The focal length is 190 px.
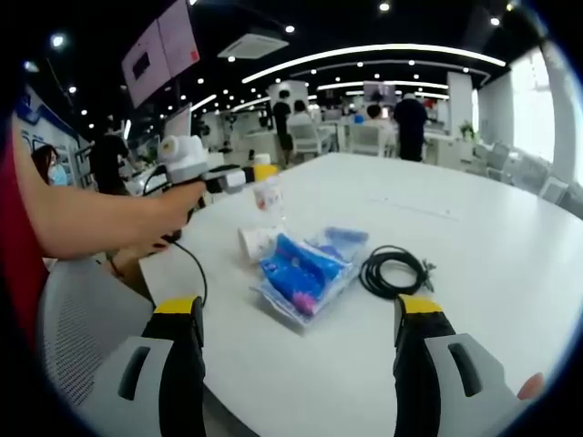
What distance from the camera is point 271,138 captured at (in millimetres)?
4374

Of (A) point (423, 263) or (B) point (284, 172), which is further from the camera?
(B) point (284, 172)

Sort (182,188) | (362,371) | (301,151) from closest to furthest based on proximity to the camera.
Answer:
1. (362,371)
2. (182,188)
3. (301,151)

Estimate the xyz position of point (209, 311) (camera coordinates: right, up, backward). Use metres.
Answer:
(-0.135, -0.153, -0.256)

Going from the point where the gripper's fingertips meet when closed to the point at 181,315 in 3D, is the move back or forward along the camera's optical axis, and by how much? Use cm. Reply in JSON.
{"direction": "back", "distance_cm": 5.0}

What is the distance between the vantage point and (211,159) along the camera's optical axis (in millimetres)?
1955

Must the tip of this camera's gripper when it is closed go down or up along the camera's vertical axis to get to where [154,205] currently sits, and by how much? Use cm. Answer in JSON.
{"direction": "up", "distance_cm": 6.9}

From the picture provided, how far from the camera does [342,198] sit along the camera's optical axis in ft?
1.857

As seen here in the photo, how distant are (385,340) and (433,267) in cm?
15.9

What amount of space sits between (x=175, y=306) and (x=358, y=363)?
204 mm

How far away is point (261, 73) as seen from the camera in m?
4.219

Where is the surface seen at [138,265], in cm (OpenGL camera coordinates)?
(-42.1, -13.6, -37.6)

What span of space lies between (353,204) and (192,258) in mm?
440

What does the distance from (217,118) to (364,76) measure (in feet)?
15.290

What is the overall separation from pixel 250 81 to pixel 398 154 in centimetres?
485.0

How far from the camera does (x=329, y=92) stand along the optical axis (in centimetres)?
298.5

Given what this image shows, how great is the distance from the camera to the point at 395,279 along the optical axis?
0.273 metres

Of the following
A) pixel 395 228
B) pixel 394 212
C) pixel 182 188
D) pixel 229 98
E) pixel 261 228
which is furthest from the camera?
pixel 229 98

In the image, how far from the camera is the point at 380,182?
0.660m

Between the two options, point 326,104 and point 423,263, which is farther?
point 326,104

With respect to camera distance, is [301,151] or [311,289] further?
[301,151]

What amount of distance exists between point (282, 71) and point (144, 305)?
242.09 inches

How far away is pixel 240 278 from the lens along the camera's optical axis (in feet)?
1.057

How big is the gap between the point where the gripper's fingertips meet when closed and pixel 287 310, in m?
0.130

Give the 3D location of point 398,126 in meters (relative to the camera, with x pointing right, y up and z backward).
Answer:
(1.437, 1.240, -2.220)

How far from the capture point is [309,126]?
2731mm

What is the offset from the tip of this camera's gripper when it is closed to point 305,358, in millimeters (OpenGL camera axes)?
(1, -117, -57)
